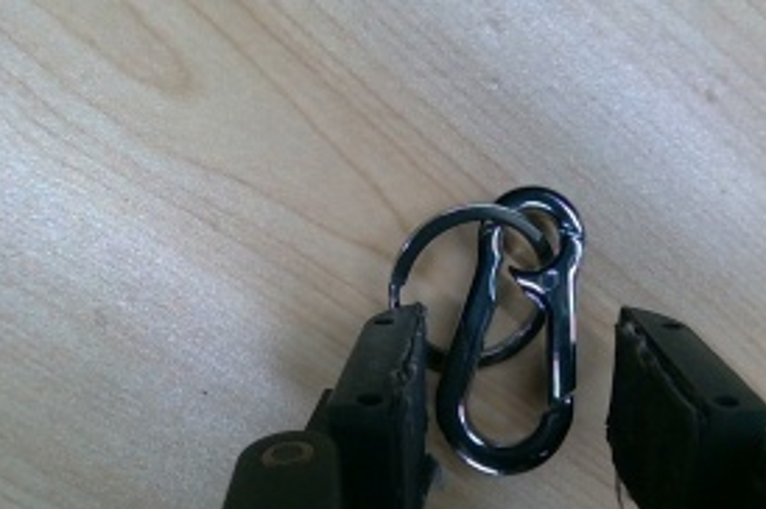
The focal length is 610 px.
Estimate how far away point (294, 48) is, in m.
0.10
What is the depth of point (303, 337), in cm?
10.7
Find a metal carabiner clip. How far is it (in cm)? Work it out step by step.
Location: (549, 283)
Edge pixels: (487, 205), (487, 471)
Size in the image = 471 − 205 = 266 px
Physical size ≈ 4.8 cm
Distance from the camera = focal length × physical size / size in the image = 610 × 4.8 / 266 = 11.0 cm
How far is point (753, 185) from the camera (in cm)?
11.5
